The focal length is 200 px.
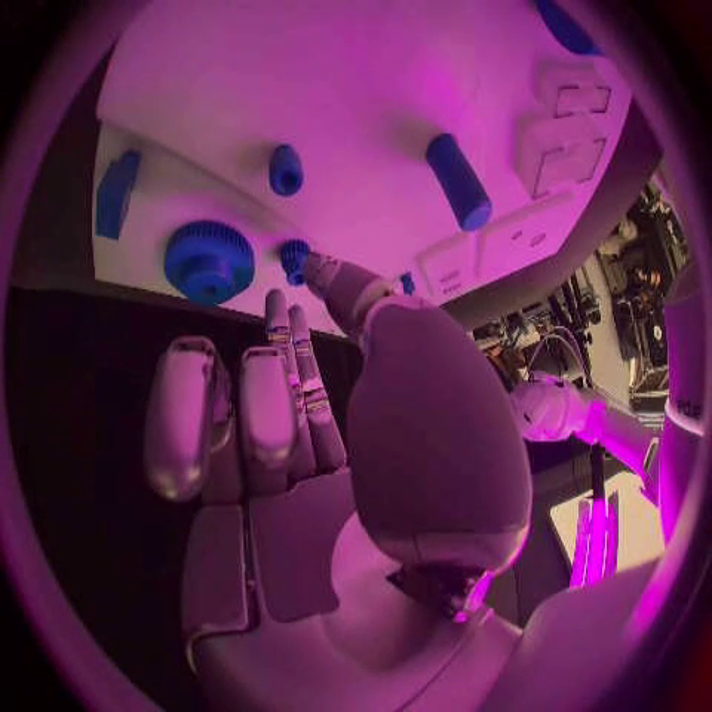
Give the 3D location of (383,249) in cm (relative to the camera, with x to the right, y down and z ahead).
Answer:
(2.6, -7.0, 15.3)

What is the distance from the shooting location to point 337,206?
0.101m

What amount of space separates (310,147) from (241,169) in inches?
1.21

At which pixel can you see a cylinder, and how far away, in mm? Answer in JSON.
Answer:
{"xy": [459, 181], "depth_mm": 64}

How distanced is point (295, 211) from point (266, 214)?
0.016m

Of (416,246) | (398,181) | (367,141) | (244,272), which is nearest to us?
(367,141)

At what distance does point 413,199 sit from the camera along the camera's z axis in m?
0.104

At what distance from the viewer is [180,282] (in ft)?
0.316

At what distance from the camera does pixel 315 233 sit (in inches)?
4.62

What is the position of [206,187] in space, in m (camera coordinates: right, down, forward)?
(-0.065, -0.061, 0.064)

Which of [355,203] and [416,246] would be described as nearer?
[355,203]

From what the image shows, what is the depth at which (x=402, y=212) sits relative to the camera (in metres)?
0.115

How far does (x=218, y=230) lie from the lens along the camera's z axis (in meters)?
0.088

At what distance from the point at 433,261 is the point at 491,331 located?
1559 mm

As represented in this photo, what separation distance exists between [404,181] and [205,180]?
99mm

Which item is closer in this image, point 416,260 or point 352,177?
point 352,177

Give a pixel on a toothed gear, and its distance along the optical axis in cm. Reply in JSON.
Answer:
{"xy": [208, 261], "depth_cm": 9.3}

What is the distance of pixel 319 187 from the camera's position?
0.086 metres

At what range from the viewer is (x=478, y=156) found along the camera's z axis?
8.0 cm

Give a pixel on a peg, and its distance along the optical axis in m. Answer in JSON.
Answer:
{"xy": [285, 171], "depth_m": 0.058}
